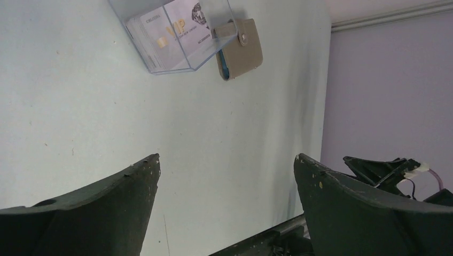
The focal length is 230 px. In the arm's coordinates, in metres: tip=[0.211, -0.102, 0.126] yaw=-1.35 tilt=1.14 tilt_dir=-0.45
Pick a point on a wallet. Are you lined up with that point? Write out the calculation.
Wallet: pixel (240, 57)
Going straight down, the gripper lands at: (126, 142)
Offset right in the picture ≈ 0.174 m
Offset up in the picture ≈ 0.110 m
Picture right, in the arm's axes = (cos(yaw), sin(yaw)) = (cos(-1.35), sin(-1.35)) = (0.219, -0.976)
Picture up, in the arm's axes = (-sin(yaw), cos(yaw)) = (0.976, 0.219)
Move = offset right × picture right + offset up × picture up = 0.174 × (0.219, -0.976) + 0.110 × (0.976, 0.219) = (0.145, -0.146) m
Target = tip + move = (0.211, -0.102) + (0.145, -0.146) = (0.356, -0.248) m
Distance to move = √(0.145² + (-0.146)²) = 0.206 m
Lined up (within 0.02 m)? 0.206 ≥ 0.02, so no
